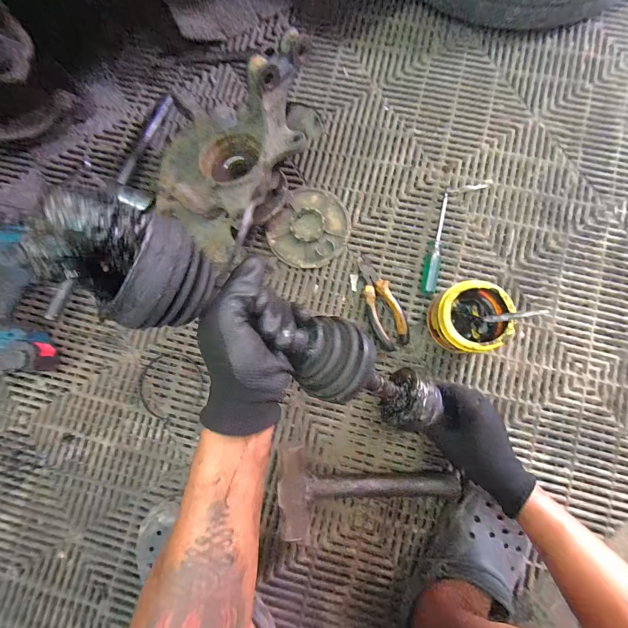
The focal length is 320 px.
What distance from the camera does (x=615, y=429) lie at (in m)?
0.472

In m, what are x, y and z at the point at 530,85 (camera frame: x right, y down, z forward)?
(0.374, -0.394, 0.546)

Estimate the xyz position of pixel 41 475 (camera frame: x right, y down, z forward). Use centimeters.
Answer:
(-42.7, 25.4, 49.7)

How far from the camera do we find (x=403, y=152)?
1.782 ft

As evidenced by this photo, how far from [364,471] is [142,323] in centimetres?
41.5

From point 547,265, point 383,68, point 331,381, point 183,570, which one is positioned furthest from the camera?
point 383,68

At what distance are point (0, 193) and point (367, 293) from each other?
0.658m

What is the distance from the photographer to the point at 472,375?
500 millimetres

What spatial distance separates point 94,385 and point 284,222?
1.352 ft

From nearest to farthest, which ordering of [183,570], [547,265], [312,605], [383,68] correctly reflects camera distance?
1. [183,570]
2. [312,605]
3. [547,265]
4. [383,68]

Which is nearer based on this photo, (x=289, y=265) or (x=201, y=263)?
(x=201, y=263)

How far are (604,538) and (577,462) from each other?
109 mm

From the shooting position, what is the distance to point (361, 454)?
492mm

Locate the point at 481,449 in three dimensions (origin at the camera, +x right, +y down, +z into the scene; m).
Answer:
(0.203, 0.164, 0.385)

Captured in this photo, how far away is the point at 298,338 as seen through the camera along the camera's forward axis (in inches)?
11.73

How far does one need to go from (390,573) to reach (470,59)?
33.32 inches

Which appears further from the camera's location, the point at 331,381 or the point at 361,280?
the point at 361,280

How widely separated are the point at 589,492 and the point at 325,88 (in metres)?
0.774

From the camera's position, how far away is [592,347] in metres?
0.490

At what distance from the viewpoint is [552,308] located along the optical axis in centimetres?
50.5

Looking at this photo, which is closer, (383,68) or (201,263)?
(201,263)

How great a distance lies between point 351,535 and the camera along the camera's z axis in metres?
0.475

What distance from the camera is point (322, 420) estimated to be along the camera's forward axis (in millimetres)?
502
